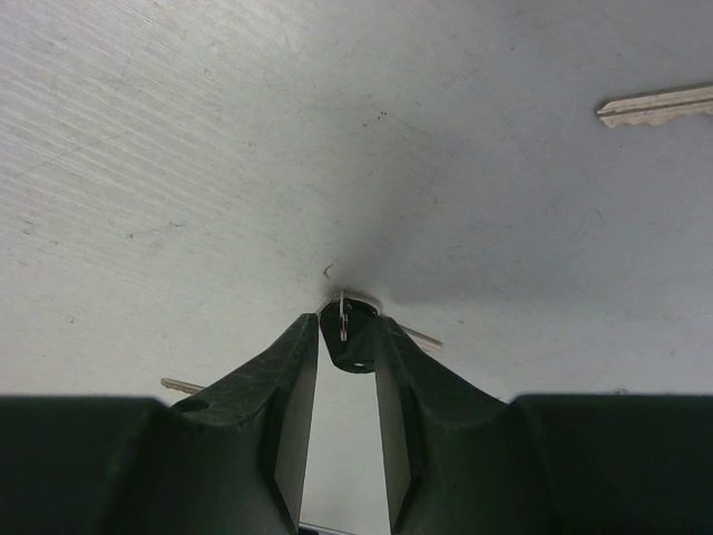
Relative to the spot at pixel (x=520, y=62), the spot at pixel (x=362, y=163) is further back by 2.2 cm.
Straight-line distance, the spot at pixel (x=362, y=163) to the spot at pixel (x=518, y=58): 4.4 cm.
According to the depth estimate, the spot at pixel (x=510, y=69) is 9.7 cm from the camera.
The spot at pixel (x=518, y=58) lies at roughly 9.5 cm from the camera.
